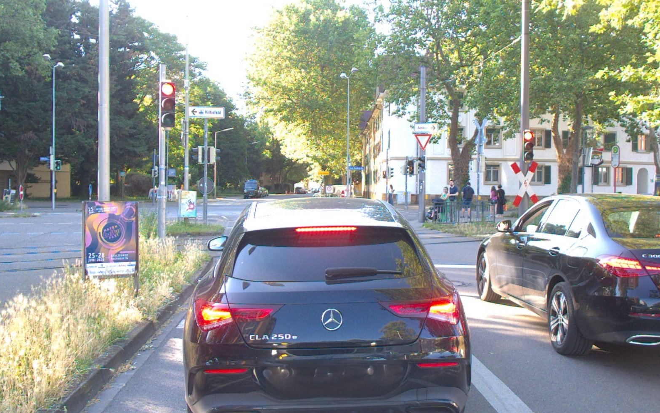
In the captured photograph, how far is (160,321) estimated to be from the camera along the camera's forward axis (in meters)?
7.47

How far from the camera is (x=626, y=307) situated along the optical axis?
17.8ft

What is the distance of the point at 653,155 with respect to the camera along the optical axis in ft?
168

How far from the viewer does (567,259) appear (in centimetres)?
637

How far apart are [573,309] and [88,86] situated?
180 feet

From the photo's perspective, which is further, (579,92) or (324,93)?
(324,93)

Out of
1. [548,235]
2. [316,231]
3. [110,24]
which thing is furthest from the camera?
[110,24]

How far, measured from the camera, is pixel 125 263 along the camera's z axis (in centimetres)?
830

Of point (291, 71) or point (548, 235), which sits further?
point (291, 71)

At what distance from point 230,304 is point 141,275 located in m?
6.71

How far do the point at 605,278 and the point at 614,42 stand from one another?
32.3m

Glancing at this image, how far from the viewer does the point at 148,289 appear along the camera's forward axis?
29.7ft

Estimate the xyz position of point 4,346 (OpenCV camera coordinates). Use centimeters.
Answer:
(-242, 99, 504)

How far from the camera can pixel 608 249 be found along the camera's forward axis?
581cm

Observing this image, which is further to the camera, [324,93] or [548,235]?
[324,93]

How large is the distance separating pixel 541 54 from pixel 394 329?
31.4 metres

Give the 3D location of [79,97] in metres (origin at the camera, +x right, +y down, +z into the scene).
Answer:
(-20.23, -8.35, 54.25)

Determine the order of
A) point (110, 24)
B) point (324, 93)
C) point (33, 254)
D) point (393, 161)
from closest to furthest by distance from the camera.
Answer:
point (110, 24)
point (33, 254)
point (393, 161)
point (324, 93)

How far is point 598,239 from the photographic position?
607 centimetres

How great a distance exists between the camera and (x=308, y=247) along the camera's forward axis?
155 inches

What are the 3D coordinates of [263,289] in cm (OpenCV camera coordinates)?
(-36, 43, 374)

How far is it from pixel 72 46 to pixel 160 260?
53363 mm

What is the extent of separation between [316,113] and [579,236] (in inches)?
2246
